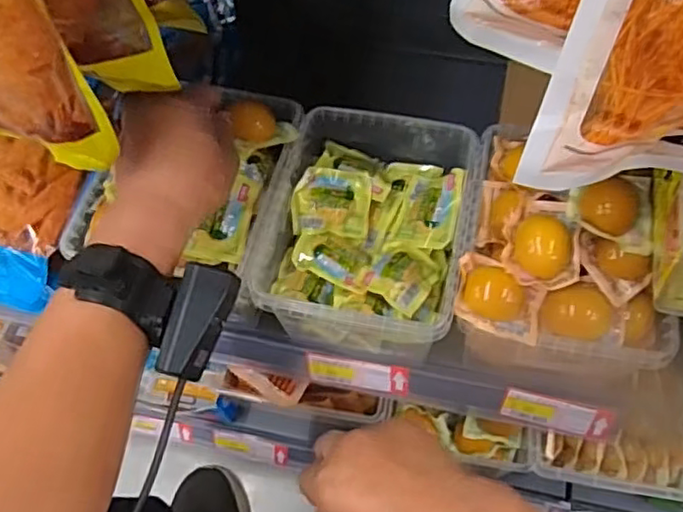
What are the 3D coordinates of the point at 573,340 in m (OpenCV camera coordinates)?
(0.165, 0.060, 0.441)

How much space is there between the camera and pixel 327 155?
0.554m

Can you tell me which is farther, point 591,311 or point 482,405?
point 482,405

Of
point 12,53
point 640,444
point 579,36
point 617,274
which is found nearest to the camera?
point 579,36

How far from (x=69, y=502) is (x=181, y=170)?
0.666 feet

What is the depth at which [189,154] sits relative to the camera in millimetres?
422

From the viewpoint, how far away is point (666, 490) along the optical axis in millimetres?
599

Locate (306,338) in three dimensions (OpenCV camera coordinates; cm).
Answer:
(-3.0, 7.3, 56.1)

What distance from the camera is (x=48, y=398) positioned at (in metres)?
0.340

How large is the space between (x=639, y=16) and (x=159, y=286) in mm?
300

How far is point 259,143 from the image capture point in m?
0.515

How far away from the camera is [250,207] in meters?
0.494

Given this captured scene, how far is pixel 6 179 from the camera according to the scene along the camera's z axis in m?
0.539

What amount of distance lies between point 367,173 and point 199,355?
230 millimetres

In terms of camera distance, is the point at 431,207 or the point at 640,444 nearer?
the point at 431,207

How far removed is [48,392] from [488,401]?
411 millimetres

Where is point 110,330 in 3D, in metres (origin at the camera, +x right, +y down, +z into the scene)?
(-0.130, 0.042, 0.364)

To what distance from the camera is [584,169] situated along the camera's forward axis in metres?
0.260

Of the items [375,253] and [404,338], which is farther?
[375,253]

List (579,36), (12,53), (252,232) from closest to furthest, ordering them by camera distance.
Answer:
1. (579,36)
2. (12,53)
3. (252,232)

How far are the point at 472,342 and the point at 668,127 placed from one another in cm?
30.3

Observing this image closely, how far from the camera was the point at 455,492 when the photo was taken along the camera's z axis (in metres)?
0.346

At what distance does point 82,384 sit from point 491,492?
0.229 meters
